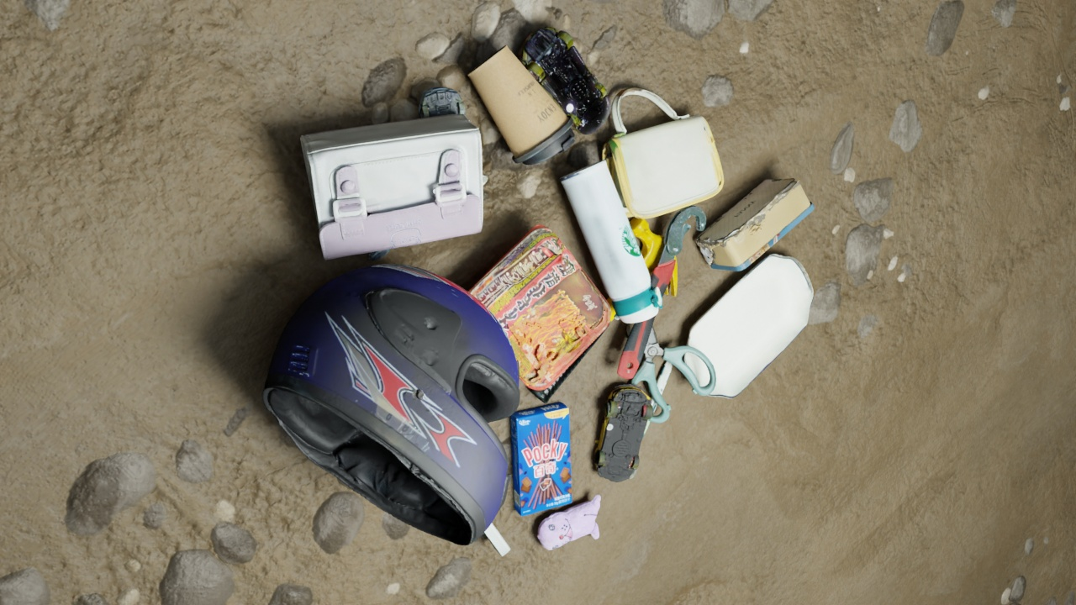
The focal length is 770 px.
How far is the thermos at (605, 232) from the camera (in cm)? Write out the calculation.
Edge pixels: (581, 169), (645, 321)
Physical span across the view ≈ 22.5 cm
Span in the image = √((645 - 581)² + (321 - 169)²) = 165 px
Distance from the camera = focal length · physical span / span in the image = 770 · 22.5 / 165 = 105.0 cm
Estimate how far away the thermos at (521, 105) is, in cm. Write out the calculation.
Edge pixels: (495, 54), (552, 156)
Physical span across the view ≈ 14.9 cm
Span in the image = √((552 - 495)² + (156 - 54)²) = 117 px
Distance from the camera = focal length · physical span / span in the image = 770 · 14.9 / 117 = 98.1 cm
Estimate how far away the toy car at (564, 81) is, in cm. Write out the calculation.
Edge pixels: (532, 32), (604, 122)
Physical span across the view ≈ 15.1 cm
Span in the image = √((604 - 532)² + (122 - 32)²) = 115 px
Distance from the camera = focal length · physical span / span in the image = 770 · 15.1 / 115 = 101.1 cm
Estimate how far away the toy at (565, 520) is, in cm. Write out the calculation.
Edge pixels: (536, 535), (599, 509)
Physical span across the view ≈ 10.4 cm
Span in the image = √((599 - 536)² + (535 - 509)²) = 68 px
Distance from the camera = focal length · physical span / span in the image = 770 · 10.4 / 68 = 117.8 cm
